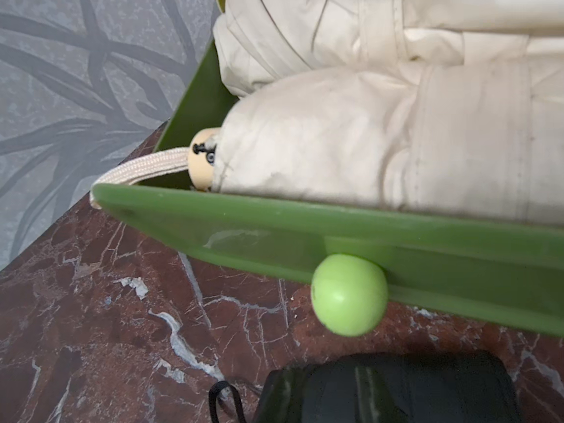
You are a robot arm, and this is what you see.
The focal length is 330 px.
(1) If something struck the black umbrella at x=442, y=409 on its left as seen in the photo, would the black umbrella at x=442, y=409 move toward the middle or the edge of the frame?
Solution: The edge
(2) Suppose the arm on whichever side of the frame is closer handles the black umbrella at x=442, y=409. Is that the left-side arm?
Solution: No
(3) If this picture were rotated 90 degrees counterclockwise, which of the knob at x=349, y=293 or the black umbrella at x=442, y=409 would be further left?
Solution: The knob
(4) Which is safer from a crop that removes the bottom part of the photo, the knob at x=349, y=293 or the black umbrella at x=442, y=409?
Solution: The knob
